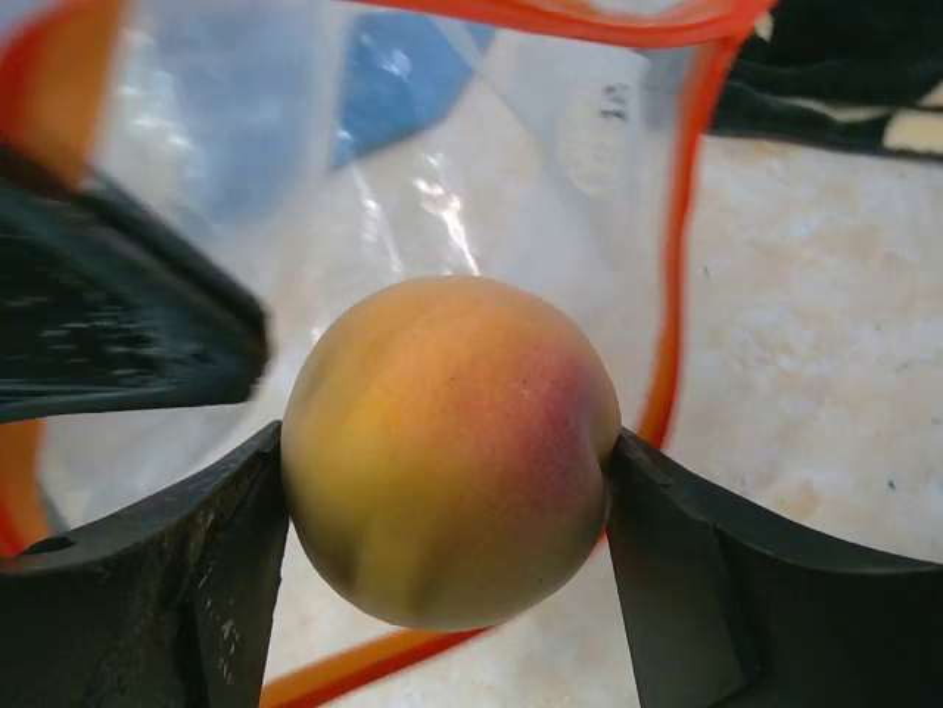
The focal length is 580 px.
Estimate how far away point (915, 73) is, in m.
0.270
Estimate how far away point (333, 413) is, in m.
0.110
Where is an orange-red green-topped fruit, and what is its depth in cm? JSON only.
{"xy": [453, 421], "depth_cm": 10.5}
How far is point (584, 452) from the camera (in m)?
0.115
